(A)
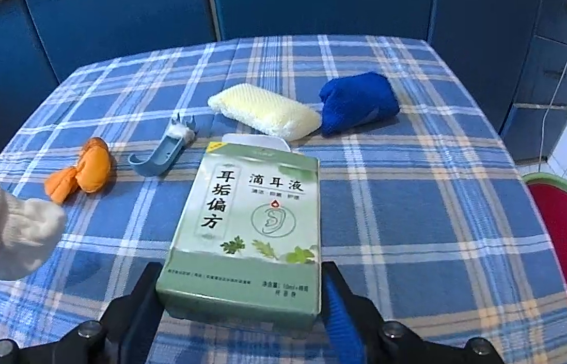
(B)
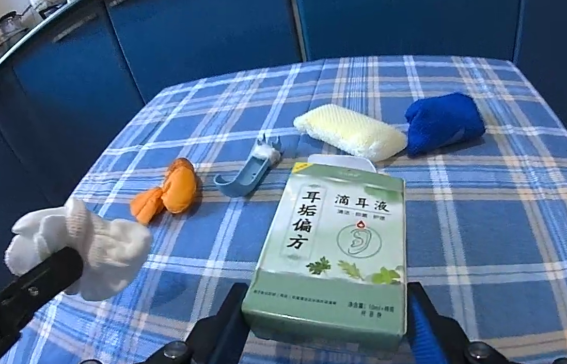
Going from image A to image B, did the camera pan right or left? left
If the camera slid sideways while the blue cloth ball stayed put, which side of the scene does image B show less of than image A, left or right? right
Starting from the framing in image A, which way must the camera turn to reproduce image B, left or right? left
